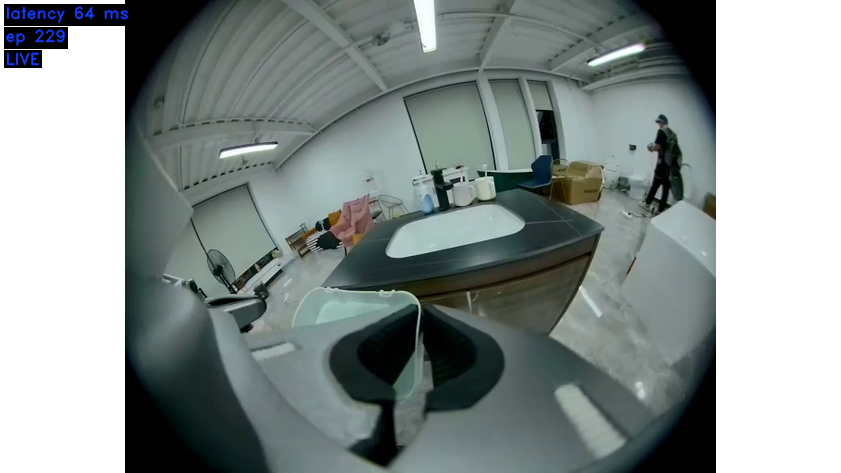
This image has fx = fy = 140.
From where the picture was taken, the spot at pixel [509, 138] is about 2.35 m away.
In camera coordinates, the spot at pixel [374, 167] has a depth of 2.79 m.
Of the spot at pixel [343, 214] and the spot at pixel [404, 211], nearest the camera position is the spot at pixel [343, 214].
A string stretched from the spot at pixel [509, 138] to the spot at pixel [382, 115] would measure 2.75 m.
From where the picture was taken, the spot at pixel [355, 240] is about 1.71 m away.
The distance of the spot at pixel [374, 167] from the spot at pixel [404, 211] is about 1.18 m.
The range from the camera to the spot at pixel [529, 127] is 2.16 m.
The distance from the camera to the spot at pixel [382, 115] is 2.30 m.
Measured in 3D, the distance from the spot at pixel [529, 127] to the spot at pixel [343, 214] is 4.36 m.
